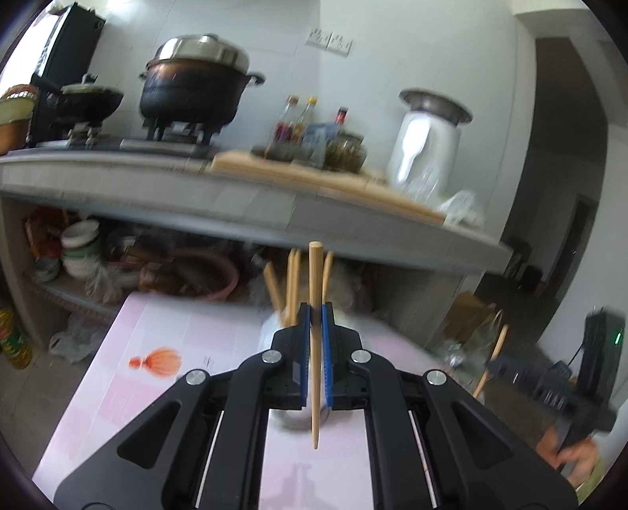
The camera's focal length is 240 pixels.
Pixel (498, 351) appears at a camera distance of 18.8 cm.
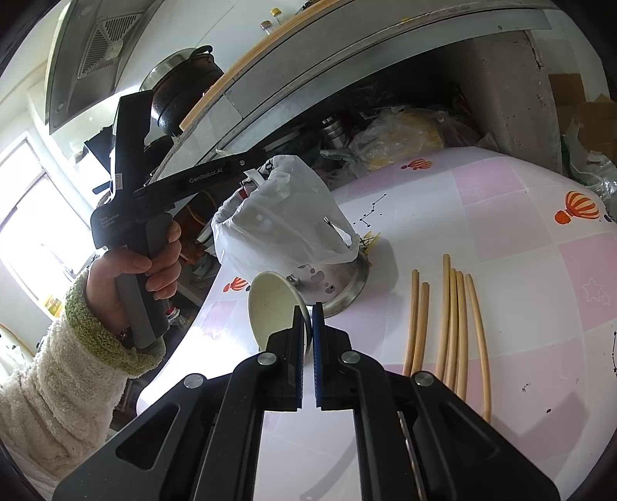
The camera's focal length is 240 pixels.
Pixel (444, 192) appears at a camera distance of 29.6 cm.
